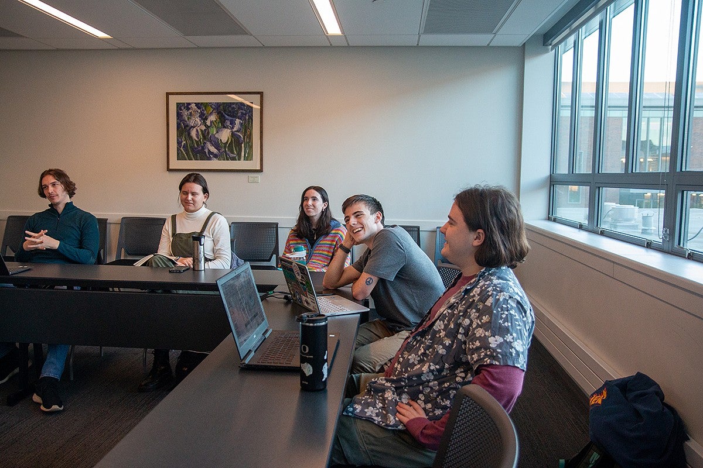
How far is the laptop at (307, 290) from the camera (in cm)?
224.2
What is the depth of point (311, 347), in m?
1.35
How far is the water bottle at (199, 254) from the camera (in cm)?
294.3
